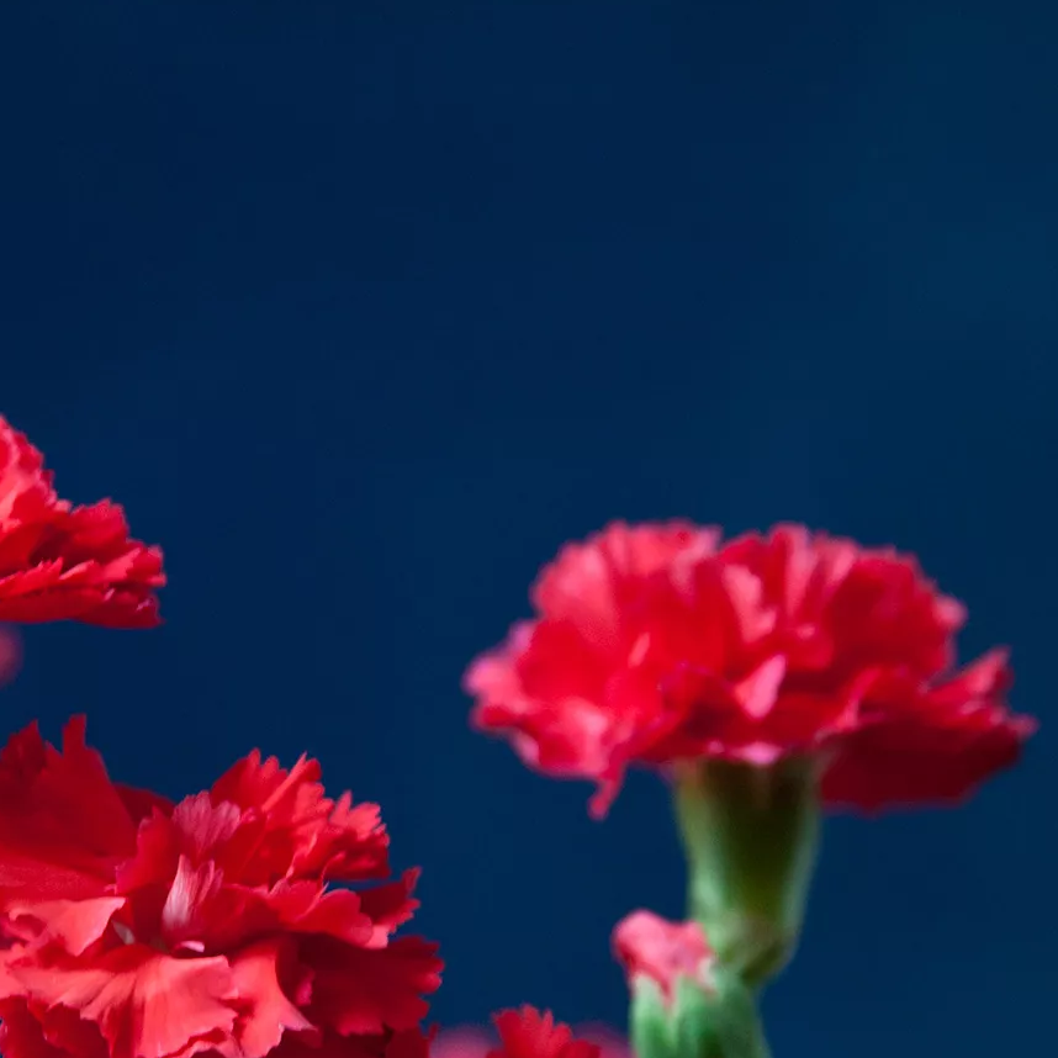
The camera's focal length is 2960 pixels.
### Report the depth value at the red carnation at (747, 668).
14 in

